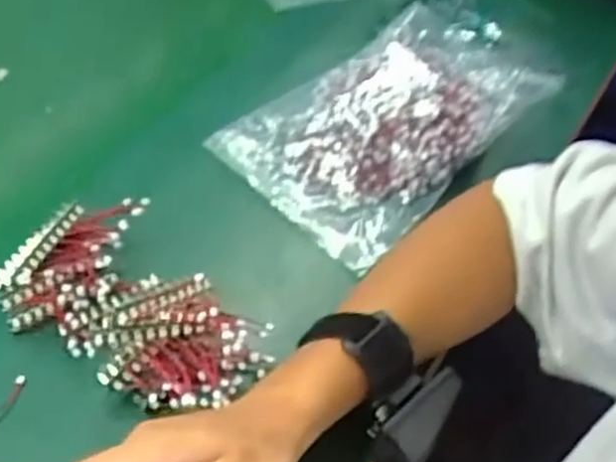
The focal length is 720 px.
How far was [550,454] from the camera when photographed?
1.942 ft

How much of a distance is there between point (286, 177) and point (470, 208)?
15.9cm

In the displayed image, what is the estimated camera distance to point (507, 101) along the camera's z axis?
59.2 cm

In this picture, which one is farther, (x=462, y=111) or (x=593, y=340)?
(x=462, y=111)

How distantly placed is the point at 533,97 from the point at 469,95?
0.190 feet

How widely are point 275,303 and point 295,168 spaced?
233 millimetres

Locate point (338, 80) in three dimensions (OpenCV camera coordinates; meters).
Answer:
(0.025, -0.126, 0.603)

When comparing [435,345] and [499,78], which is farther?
[499,78]

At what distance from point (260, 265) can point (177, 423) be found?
0.392 metres

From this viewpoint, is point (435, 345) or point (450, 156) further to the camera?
point (450, 156)

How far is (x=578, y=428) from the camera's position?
59.3 centimetres

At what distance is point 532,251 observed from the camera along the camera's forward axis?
433 mm

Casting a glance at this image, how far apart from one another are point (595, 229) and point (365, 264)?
0.576 feet

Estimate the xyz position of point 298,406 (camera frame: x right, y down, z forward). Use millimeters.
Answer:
(-5, 93, 380)

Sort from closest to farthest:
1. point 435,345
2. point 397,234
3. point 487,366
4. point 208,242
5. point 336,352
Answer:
point 336,352
point 435,345
point 397,234
point 487,366
point 208,242

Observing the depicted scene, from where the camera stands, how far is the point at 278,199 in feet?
1.881

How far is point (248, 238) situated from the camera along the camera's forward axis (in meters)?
0.723

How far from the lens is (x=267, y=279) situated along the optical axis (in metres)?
0.751

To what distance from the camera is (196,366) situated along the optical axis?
44.7cm

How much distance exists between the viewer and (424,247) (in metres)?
0.455

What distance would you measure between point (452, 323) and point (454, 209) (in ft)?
0.248

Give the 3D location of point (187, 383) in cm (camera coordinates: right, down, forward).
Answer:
(-7.4, 9.3, 44.0)

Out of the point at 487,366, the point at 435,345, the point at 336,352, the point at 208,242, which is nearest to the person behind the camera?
the point at 336,352
